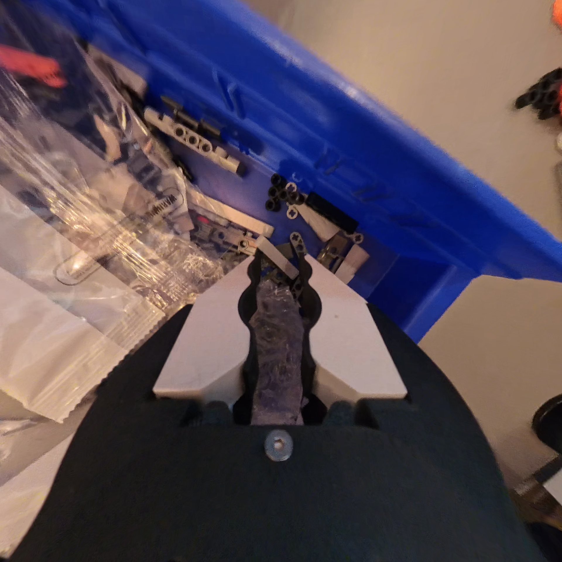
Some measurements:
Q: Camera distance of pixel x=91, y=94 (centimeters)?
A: 12
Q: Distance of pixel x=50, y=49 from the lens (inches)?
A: 5
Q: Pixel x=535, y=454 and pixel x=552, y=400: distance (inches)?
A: 3
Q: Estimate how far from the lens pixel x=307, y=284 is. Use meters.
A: 0.10
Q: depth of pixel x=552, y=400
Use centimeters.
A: 21
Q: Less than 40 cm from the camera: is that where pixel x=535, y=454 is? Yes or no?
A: yes
